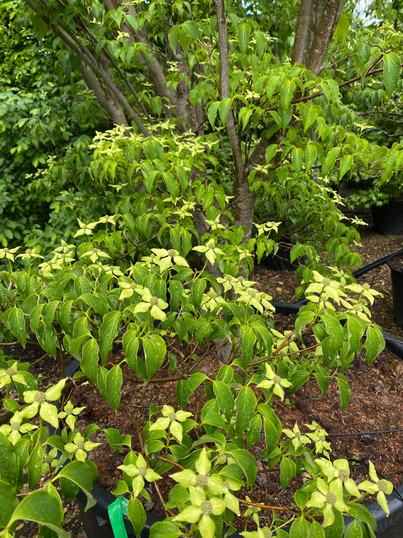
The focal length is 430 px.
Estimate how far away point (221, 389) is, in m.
0.666
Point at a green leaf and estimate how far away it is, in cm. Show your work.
Location: (108, 333)
Endpoints: (102, 364), (114, 310)
Span in the image = sqrt((114 - 102)^2 + (364 - 310)^2) = 55 px
Real span: about 8.5 cm
Distance = focal length * real span / span in the image = 430 * 8.5 / 55 = 66.5 cm
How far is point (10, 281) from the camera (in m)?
0.840
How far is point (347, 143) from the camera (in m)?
0.976
